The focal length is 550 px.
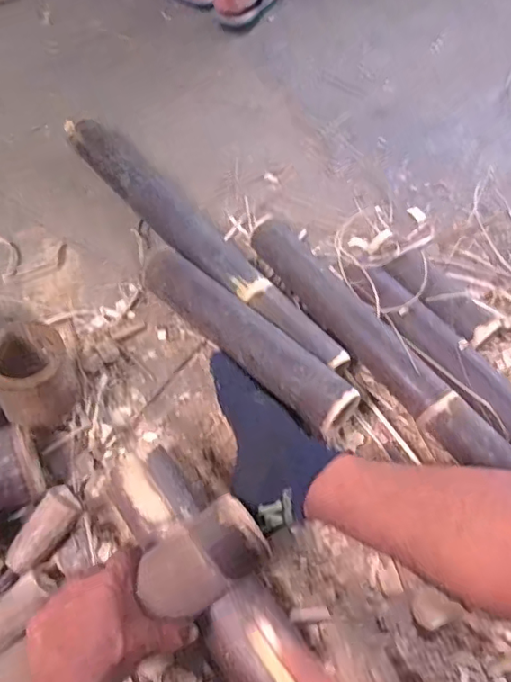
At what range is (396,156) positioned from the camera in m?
1.011

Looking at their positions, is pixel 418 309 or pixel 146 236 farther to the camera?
pixel 146 236

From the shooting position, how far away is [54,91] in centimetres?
105.1

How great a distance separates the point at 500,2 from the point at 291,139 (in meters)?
0.837

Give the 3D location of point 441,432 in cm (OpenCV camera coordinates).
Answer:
(22.8, 11.2, 67.0)

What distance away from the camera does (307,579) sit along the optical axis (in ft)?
1.979

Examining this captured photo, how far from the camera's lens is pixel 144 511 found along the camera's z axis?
1.912ft

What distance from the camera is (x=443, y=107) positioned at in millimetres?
1086

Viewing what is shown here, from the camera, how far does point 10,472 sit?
0.568 metres

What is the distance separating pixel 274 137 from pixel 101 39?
47.1 centimetres

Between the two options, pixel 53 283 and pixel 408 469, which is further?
pixel 53 283

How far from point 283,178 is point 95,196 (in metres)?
0.321

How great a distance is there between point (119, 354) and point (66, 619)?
0.349 metres

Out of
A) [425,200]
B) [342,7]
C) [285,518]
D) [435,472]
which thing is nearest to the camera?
[435,472]

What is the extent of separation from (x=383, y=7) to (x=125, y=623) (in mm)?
1340

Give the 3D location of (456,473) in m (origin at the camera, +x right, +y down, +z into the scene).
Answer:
(0.174, 0.115, 0.471)

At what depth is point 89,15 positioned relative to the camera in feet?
3.889

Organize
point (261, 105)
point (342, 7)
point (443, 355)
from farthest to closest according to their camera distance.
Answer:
1. point (342, 7)
2. point (261, 105)
3. point (443, 355)

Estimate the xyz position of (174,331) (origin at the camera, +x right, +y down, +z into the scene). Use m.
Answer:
(-0.112, -0.013, 0.762)

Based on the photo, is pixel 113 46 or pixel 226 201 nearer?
pixel 226 201

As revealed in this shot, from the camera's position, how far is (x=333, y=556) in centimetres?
62.0

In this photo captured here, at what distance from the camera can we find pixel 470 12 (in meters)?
1.315

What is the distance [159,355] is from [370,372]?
0.286 metres
